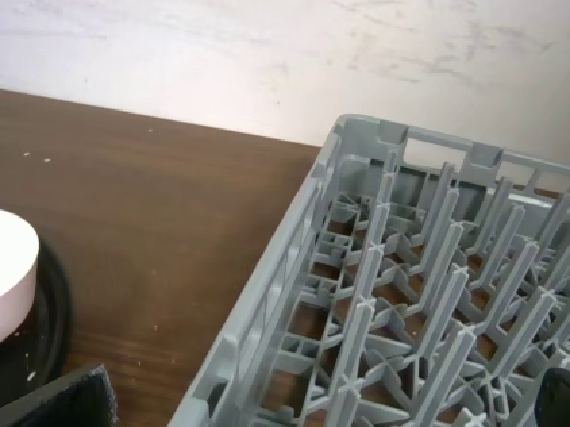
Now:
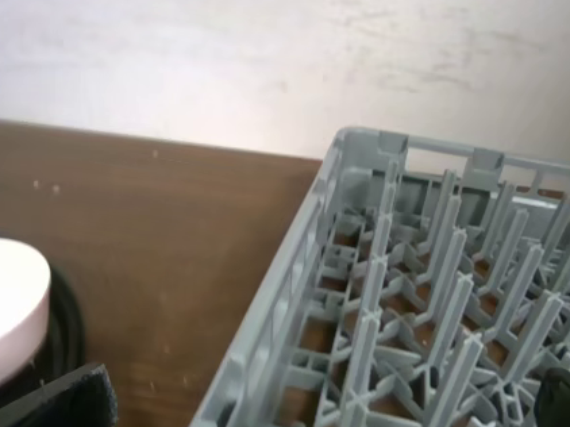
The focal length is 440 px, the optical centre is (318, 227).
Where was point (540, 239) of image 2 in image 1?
[534, 237]
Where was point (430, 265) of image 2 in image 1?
[423, 257]
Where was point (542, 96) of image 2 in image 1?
[543, 95]
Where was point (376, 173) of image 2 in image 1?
[374, 162]
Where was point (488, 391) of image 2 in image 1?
[476, 383]
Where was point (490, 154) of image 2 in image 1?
[489, 150]
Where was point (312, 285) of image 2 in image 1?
[305, 271]
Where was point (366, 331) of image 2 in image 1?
[360, 317]
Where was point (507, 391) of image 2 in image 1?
[494, 384]
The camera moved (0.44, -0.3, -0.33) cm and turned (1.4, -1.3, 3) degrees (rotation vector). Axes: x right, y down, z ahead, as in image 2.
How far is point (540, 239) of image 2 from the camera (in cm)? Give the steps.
In image 1: (534, 237)
Lens distortion: small
Corrected for the turn = (534, 237) rotated by (-1.4, 1.3, -3) degrees = (547, 236)
Shift in x = 547 - 540 = 7 px, too small to triangulate
Estimated depth: about 44.8 cm
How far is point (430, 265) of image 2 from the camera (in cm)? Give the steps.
In image 1: (423, 257)
Lens distortion: small
Corrected for the turn = (423, 257) rotated by (-1.4, 1.3, -3) degrees = (436, 262)
Shift in x = 436 - 430 = 6 px, too small to triangulate
Estimated depth: about 39.5 cm
